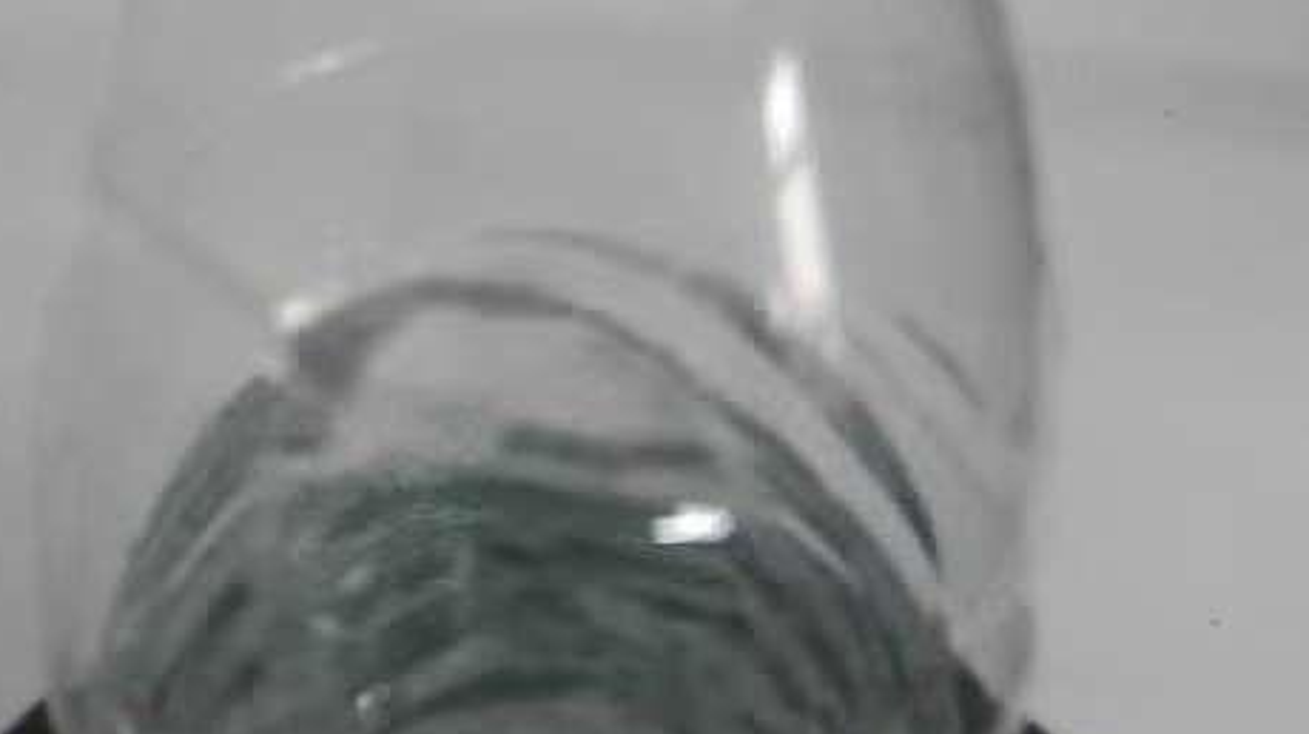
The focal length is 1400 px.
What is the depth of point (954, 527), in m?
0.253
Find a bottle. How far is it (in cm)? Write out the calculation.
Location: (547, 354)
Endpoints: (49, 355), (1040, 355)
Size in pixels = 1040 − 49 = 991 px
Real size ≈ 20.3 cm
Depth = focal length × real size ÷ size in pixels = 1400 × 20.3 ÷ 991 = 28.7 cm
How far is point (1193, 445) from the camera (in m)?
0.268
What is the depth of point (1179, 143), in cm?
37.3
